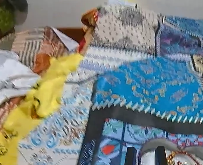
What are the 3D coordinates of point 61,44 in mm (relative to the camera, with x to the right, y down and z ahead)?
(-218, -207, 943)

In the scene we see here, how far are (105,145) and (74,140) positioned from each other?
0.189 feet

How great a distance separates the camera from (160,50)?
59.9 cm

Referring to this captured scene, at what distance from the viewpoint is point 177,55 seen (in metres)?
0.500

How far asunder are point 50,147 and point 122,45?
1.360 ft

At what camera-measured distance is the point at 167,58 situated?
0.476m

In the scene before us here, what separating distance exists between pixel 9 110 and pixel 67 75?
0.231 metres

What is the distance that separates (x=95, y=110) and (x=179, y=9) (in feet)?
4.608

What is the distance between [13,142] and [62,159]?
0.214 m

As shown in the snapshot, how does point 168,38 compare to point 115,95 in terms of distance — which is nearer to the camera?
point 115,95

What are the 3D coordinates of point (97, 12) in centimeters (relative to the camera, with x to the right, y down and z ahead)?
(-2.8, -26.8, 66.3)

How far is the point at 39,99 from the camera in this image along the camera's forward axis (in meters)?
0.397

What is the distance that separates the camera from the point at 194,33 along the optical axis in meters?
0.719

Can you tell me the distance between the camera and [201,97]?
30.3 centimetres

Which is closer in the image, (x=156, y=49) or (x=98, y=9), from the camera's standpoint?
(x=156, y=49)

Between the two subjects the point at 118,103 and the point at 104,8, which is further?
the point at 104,8

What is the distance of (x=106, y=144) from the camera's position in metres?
0.231

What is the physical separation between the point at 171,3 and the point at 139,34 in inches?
38.91

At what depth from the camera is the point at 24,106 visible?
46.6 cm

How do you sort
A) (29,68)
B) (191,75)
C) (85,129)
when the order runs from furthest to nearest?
1. (29,68)
2. (191,75)
3. (85,129)

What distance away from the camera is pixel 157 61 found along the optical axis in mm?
437

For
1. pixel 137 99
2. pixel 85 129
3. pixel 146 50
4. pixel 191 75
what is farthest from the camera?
pixel 146 50

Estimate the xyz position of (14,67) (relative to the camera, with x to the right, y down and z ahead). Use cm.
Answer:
(-38.8, -7.6, 72.9)
